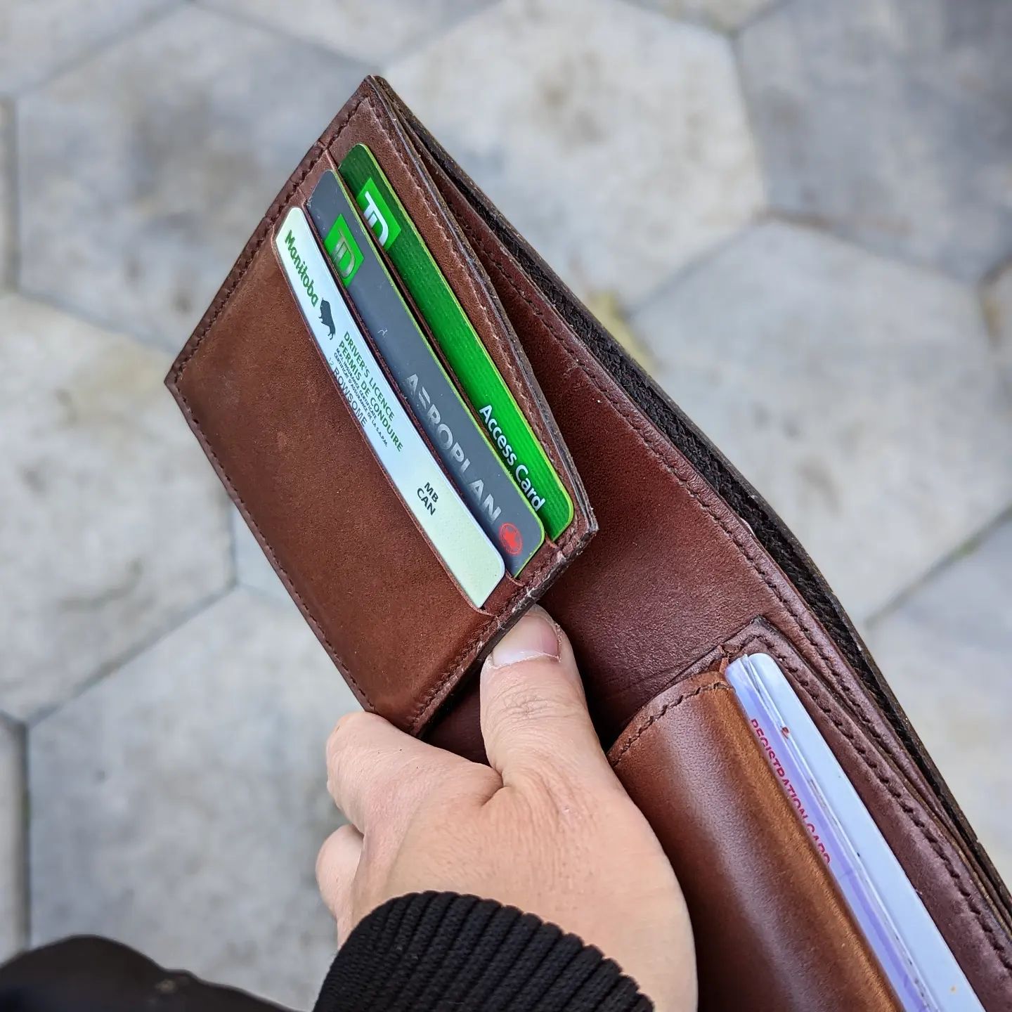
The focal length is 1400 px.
At full length, the green access card at (459,341) measures close to 8.2 cm.
Looking through the camera, the green access card at (459,341) is about 26.7 cm away.
